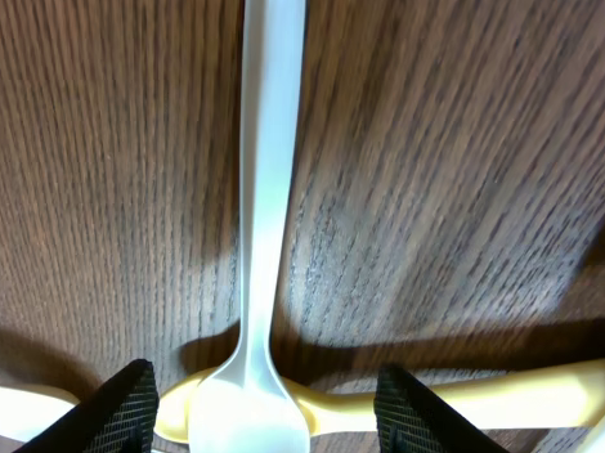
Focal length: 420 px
Is the yellow spoon seen at 565,395 right of the gripper or left of it?
right
What is the depth value of the yellow spoon seen at 565,395?
8.9 cm
